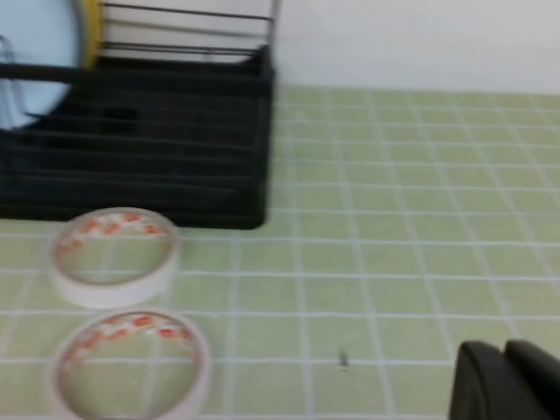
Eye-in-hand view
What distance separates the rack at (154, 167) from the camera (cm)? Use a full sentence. The rack at (154, 167) lies at roughly 50.1 cm from the camera.
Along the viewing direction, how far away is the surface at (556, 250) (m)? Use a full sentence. In camera coordinates, the surface at (556, 250) has a depth of 0.479 m.
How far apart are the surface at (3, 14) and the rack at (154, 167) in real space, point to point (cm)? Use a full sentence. Taking depth into account, the surface at (3, 14) and the rack at (154, 167) are 18.5 cm apart.
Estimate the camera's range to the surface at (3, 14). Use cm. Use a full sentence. The camera sees the surface at (3, 14) at a depth of 50.6 cm.
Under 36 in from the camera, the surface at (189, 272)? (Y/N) Y.
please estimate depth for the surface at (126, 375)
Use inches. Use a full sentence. The camera sees the surface at (126, 375) at a depth of 13.8 in.
